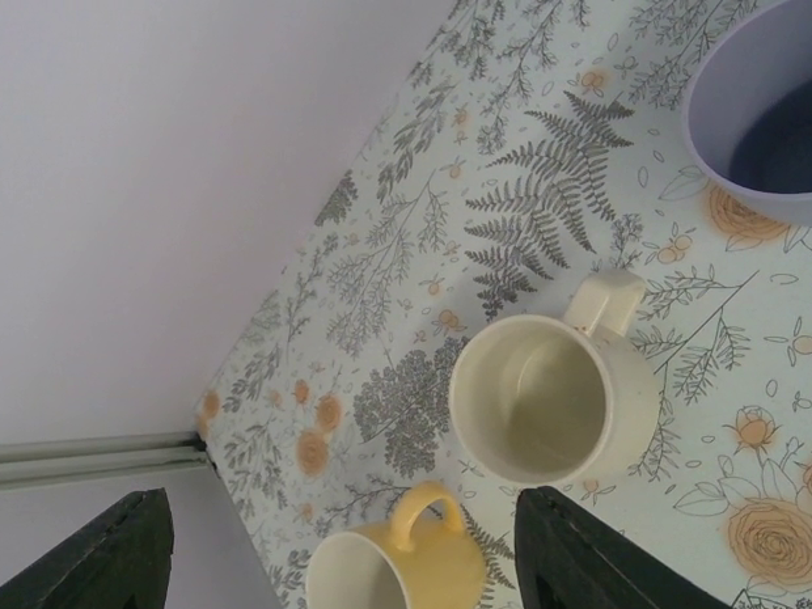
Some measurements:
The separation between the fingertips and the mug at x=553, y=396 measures 29.6 cm.
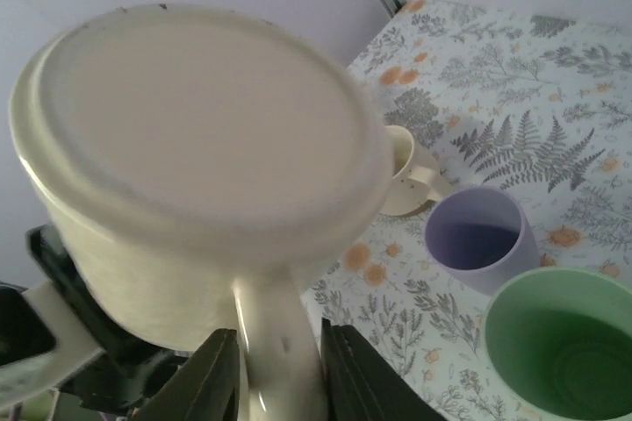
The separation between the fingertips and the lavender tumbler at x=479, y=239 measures 32.0 cm.
